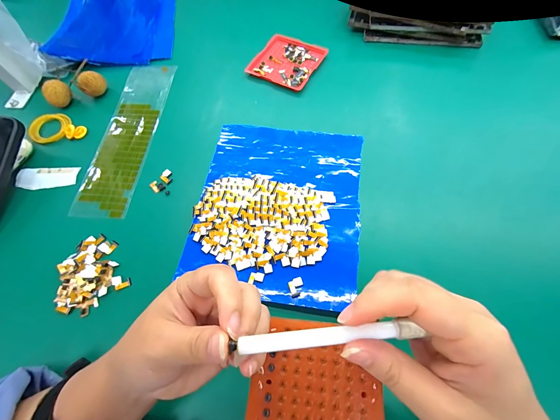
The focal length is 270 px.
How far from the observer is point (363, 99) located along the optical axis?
399mm

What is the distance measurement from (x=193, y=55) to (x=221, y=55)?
0.049 m

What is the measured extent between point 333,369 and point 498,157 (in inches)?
13.60

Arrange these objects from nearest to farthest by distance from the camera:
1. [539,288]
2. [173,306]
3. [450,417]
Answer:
[450,417] < [173,306] < [539,288]

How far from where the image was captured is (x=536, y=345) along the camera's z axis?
0.264m

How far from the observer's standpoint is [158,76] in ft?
1.444

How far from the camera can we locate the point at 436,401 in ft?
0.406

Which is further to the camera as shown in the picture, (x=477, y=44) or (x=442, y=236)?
(x=477, y=44)

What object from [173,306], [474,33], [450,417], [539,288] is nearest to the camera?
[450,417]

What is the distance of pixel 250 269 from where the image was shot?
29.7cm

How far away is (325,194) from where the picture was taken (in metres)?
0.330

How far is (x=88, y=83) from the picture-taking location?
0.400 m

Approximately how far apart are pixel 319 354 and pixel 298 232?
142 millimetres

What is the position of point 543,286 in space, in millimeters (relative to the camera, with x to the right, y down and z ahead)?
(266, 77, 273)

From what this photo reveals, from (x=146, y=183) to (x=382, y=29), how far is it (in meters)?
0.430

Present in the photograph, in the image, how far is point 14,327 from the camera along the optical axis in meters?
0.351

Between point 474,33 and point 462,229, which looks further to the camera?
point 474,33

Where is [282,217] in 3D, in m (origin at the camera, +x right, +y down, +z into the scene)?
(0.003, 0.009, 0.320)

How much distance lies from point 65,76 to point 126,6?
226 mm

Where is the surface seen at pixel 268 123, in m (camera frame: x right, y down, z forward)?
(-0.016, -0.125, 0.390)

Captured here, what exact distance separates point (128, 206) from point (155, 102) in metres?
0.182

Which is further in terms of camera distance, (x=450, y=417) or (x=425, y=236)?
(x=425, y=236)

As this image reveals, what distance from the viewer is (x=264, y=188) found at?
0.338 meters
